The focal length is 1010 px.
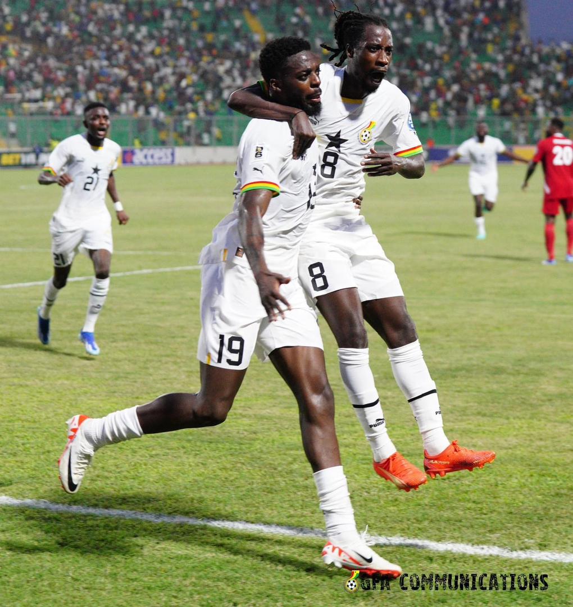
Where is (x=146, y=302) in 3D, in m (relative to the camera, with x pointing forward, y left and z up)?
(12.70, 1.76, 0.01)

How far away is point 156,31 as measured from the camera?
189 feet

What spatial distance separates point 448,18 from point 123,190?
35.9 meters

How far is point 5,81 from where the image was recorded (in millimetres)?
49844

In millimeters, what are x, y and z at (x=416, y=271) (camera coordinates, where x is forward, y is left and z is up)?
(15781, -2031, 504)

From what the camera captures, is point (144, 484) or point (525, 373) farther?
point (525, 373)

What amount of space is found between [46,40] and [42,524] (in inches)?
2058

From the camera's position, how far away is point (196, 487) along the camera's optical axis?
559 cm

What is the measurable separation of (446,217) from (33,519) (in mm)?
21707

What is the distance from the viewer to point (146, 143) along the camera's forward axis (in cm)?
4756

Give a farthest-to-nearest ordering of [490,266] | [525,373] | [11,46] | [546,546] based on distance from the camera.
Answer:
[11,46] → [490,266] → [525,373] → [546,546]

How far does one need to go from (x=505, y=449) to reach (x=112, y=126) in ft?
135

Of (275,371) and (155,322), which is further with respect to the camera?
(155,322)

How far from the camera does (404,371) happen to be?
5633mm

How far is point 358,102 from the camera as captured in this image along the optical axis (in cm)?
550

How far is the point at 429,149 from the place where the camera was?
52.3 m

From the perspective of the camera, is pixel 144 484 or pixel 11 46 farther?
pixel 11 46

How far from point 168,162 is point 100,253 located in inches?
1575

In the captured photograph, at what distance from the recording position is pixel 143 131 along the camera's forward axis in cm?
4709

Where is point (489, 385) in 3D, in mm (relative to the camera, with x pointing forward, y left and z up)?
(8398, -1688, -679)

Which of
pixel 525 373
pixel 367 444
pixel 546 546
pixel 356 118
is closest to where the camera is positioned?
pixel 546 546

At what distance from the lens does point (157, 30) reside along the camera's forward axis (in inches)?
2272

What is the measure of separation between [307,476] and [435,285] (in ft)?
28.9
